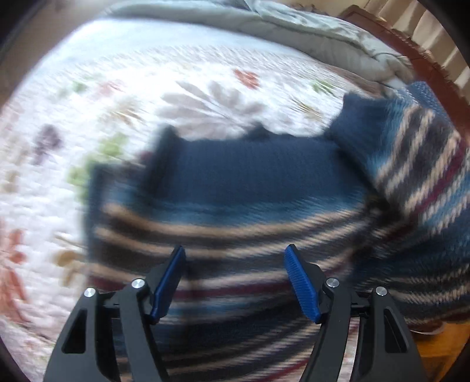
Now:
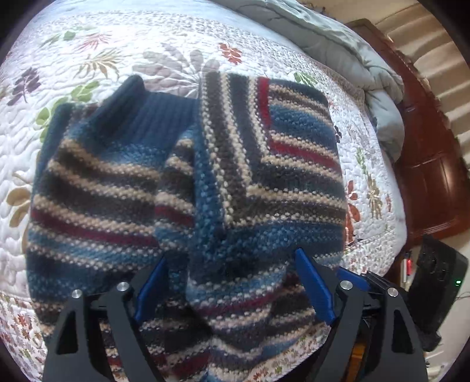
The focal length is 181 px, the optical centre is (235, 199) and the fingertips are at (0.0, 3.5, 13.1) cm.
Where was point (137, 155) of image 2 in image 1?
[190, 211]
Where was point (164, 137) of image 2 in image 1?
[211, 188]
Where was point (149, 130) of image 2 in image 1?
[196, 183]
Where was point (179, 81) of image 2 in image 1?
[205, 119]
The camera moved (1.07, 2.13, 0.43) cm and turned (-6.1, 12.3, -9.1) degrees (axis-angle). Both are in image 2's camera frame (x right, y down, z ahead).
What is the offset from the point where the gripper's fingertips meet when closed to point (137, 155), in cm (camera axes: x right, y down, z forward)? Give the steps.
Same point in image 1: (190, 211)
Lens distortion: too large to triangulate
Estimated depth ≈ 12.0 cm
Right of the camera ≈ -7.4 cm
Down from the camera ≈ -3.4 cm
Offset = (right, down, depth) − fingertips = (-7.4, -3.4, 12.0) − (0.0, 3.5, 13.1) = (-7.4, -6.9, -1.1) cm
Would the fingertips close on that exact spot? no
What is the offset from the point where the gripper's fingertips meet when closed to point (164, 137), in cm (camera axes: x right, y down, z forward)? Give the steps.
Same point in image 1: (211, 188)
Lens distortion: too large to triangulate
Estimated depth ≈ 13.4 cm
Right of the camera ≈ -5.8 cm
Down from the camera ≈ -5.0 cm
Offset = (right, down, depth) − fingertips = (-5.8, -5.0, 13.4) − (0.0, 3.5, 13.1) = (-5.8, -8.5, 0.3) cm
Would the fingertips close on that exact spot? no
